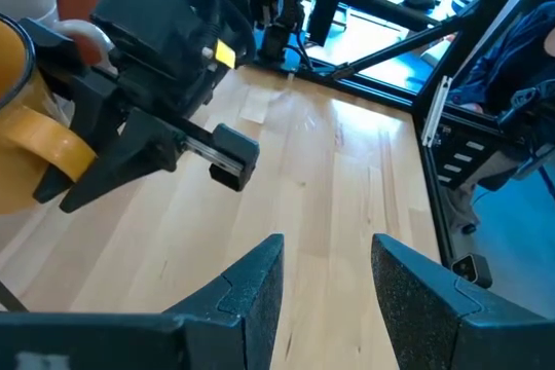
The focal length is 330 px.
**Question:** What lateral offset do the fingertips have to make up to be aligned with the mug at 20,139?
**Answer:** Approximately 17.0 cm left.

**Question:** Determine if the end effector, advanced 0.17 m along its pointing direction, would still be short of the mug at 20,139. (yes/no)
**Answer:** no

